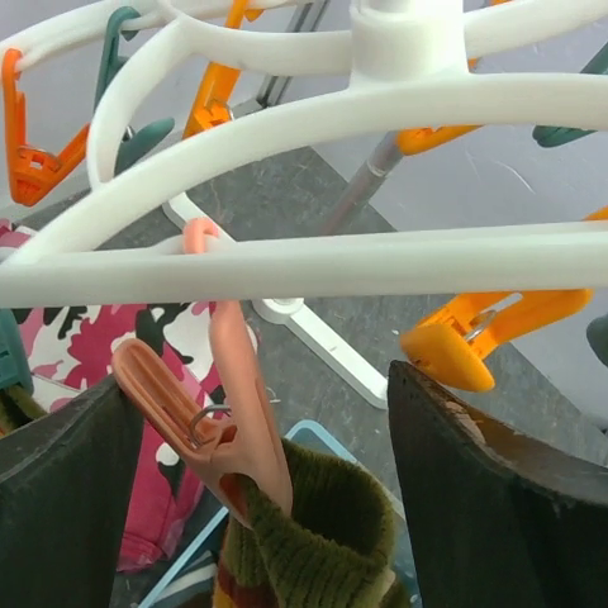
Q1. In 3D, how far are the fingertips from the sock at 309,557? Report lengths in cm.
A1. 5.3

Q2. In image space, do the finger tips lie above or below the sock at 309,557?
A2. above

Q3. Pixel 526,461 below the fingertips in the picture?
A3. yes

